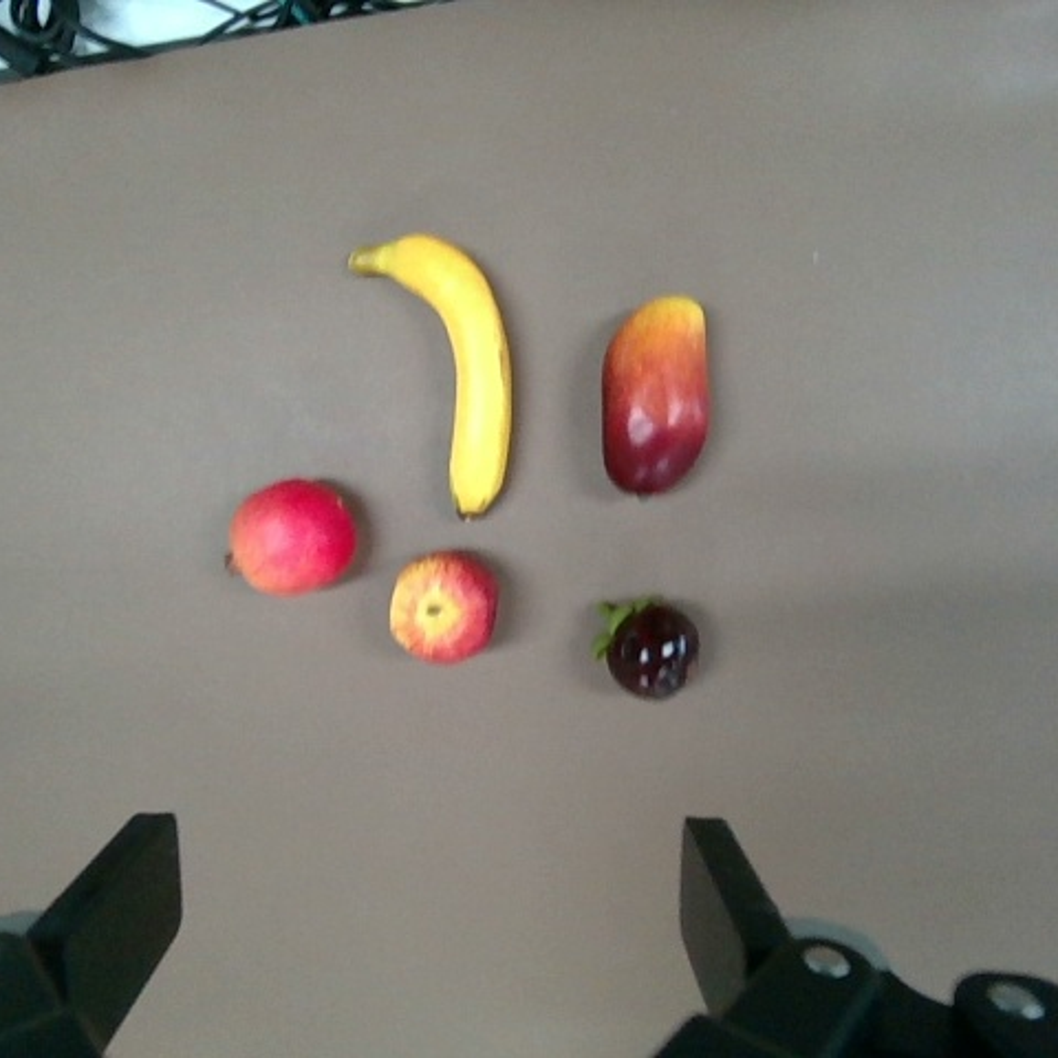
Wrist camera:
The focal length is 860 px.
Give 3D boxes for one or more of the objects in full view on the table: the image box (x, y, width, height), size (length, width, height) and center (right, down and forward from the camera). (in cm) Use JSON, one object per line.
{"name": "red apple", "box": [227, 478, 130, 117], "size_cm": [7.2, 6.9, 7.1], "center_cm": [-14.7, 0.3, 55.2]}
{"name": "yellow banana", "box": [348, 234, 163, 284], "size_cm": [18.6, 7.5, 3.9], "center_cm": [-4.5, -10.6, 55.1]}

